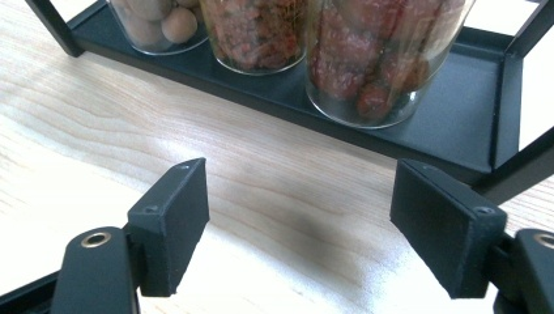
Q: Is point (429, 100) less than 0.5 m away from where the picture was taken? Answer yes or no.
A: yes
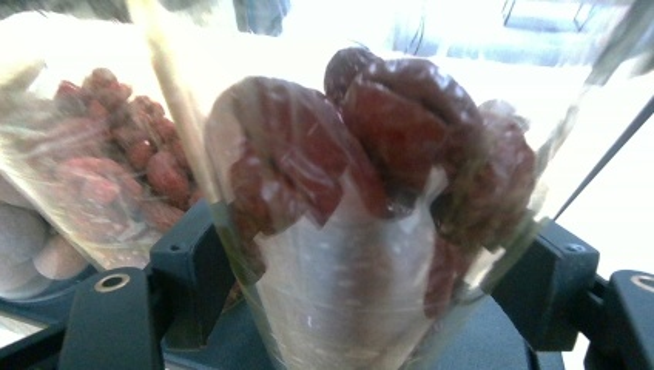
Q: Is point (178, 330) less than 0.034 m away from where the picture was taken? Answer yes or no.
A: no
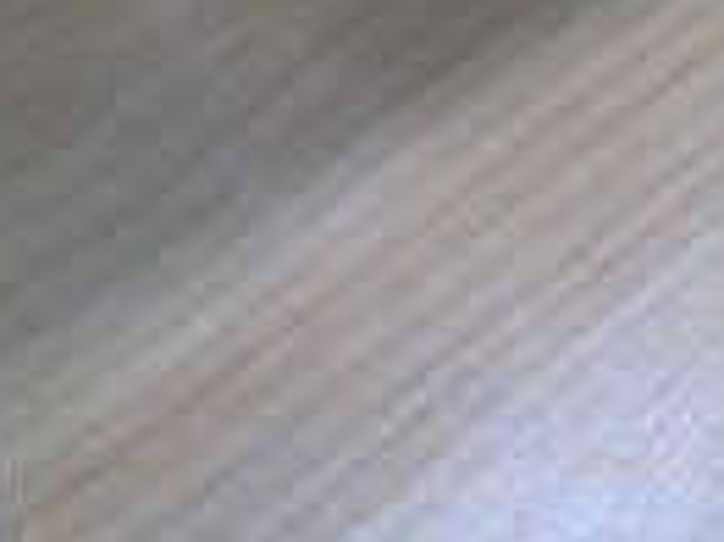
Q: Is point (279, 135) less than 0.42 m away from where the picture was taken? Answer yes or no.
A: yes
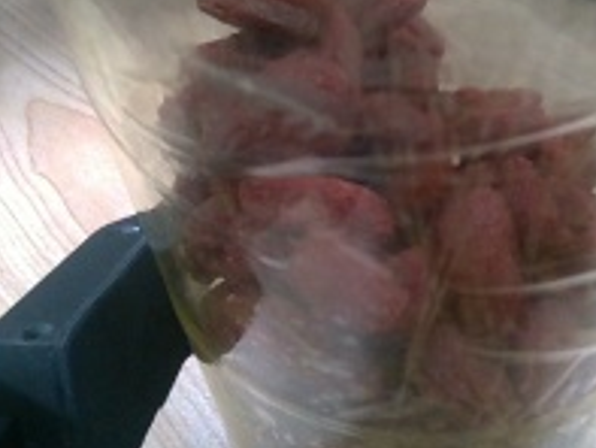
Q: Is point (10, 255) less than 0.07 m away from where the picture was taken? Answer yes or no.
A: no
